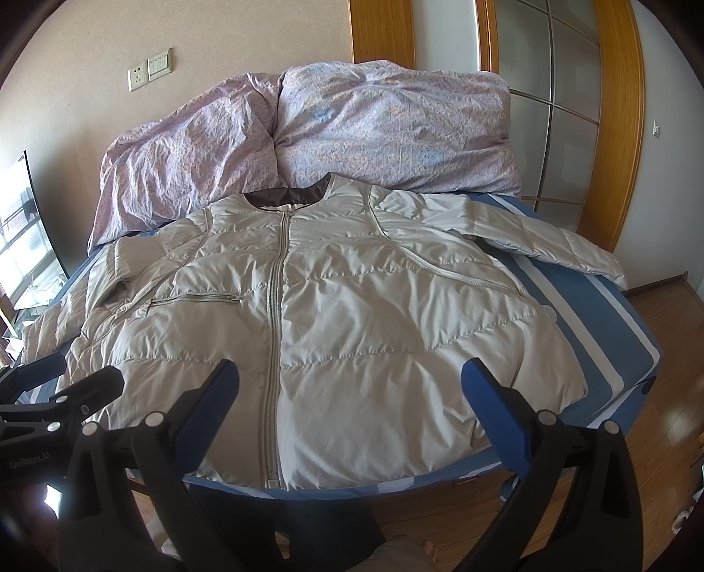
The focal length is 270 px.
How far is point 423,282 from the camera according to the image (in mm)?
269

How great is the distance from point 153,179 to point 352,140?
0.49 metres

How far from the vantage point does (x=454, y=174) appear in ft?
1.78

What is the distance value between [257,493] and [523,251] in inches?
16.50

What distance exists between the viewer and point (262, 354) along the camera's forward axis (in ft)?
0.74

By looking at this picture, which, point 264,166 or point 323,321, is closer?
point 323,321

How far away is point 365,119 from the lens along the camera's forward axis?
1.652 feet

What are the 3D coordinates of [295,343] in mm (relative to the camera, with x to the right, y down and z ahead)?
(-49, 49, 228)

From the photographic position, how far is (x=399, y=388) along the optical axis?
0.600 ft

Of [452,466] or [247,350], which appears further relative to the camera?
[247,350]

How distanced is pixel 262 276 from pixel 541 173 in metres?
1.36

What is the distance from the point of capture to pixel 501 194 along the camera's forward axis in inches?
22.79

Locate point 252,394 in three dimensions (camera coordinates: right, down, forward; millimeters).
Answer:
(-78, 84, 191)

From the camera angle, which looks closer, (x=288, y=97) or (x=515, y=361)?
(x=515, y=361)

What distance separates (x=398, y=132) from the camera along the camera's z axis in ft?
1.62

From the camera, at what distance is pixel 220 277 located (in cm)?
28.6

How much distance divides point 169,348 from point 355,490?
7.70 inches

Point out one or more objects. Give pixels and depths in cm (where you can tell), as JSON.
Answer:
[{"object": "wooden-framed sliding door", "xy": [563, 110]}, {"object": "crumpled lilac duvet", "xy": [352, 128], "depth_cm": 51.9}, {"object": "blue striped bed", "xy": [616, 335]}, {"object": "large beige quilted jacket", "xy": [335, 308], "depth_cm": 24.7}]
